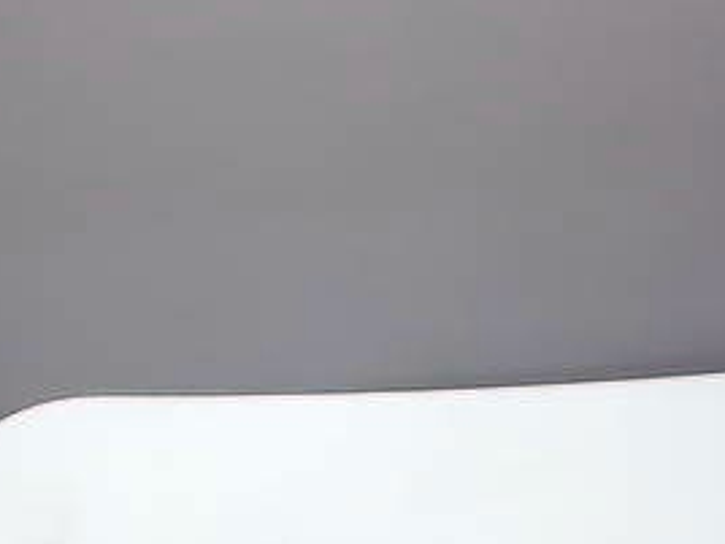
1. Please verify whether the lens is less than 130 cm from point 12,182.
Yep
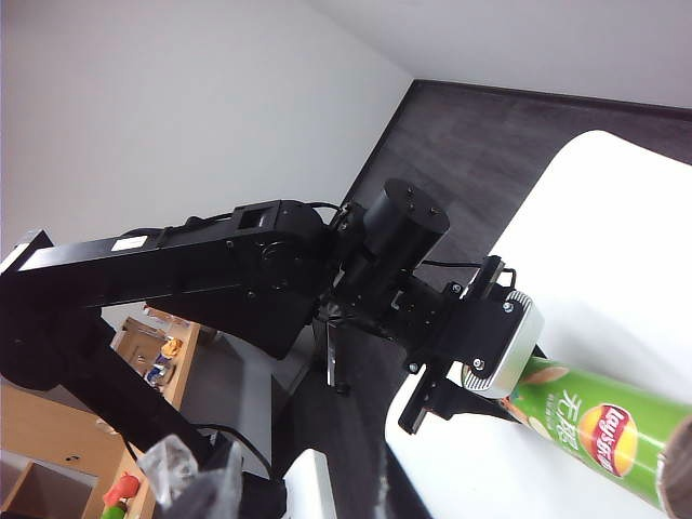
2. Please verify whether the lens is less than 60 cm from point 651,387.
Yep
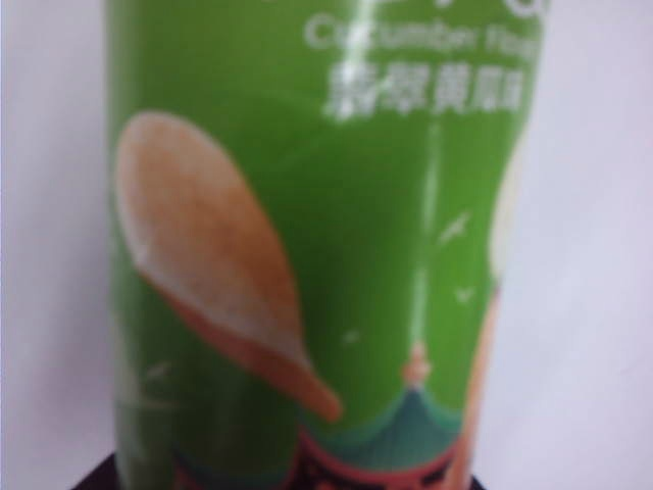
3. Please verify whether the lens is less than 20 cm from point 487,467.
Yep
